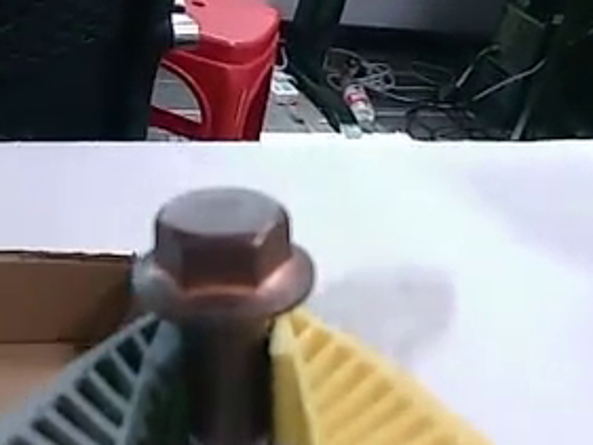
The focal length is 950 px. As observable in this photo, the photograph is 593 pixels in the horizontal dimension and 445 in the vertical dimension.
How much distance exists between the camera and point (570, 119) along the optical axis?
212.9 centimetres

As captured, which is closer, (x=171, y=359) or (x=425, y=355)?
(x=171, y=359)

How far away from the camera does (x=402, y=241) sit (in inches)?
19.17

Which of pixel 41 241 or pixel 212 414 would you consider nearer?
pixel 212 414

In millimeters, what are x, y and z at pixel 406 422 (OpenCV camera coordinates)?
(12, 21, 105)

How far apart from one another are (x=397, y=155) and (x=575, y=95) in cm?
166.9

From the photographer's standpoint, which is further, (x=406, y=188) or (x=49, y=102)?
(x=49, y=102)

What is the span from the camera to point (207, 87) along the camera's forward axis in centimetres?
138.7

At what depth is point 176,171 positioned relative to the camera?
493 mm

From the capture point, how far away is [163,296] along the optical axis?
0.384 feet

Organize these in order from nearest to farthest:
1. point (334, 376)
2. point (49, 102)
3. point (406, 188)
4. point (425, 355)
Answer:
point (334, 376) < point (425, 355) < point (406, 188) < point (49, 102)

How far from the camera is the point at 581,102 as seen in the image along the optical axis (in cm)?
213.6

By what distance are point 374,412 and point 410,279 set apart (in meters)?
0.357

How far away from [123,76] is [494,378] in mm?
491

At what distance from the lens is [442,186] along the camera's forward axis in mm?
549

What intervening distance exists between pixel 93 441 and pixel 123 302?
27.1cm

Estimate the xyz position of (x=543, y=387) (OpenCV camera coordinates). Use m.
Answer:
(0.105, 0.070, 0.419)

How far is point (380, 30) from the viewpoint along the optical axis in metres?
2.421

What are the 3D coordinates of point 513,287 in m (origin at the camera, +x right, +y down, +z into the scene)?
(0.107, 0.032, 0.478)

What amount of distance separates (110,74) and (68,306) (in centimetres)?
46.4

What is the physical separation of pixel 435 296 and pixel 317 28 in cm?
177.8

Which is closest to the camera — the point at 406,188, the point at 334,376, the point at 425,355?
the point at 334,376

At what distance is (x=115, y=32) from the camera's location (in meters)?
0.771
